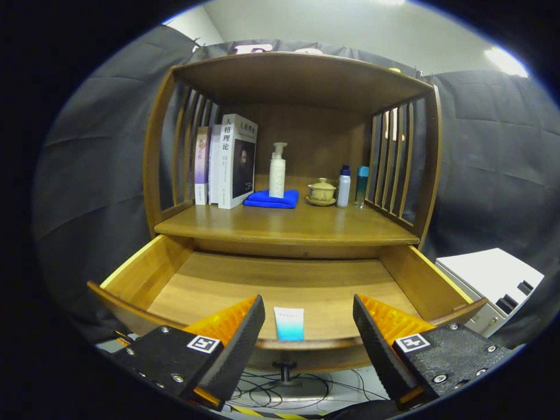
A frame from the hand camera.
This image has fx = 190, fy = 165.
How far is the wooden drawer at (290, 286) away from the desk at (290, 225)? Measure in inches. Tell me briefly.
It's about 5.4 in.

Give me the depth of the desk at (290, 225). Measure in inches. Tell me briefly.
It's 14.5 in away.

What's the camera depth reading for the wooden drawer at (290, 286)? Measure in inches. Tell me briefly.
13.6 in or so.

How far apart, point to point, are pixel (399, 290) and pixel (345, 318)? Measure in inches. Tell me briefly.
roughly 5.8 in

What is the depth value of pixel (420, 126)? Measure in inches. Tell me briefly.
About 34.7 in from the camera.

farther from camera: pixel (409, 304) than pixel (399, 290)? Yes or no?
no

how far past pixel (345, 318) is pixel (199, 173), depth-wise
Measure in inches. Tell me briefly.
My estimate is 8.6 in.

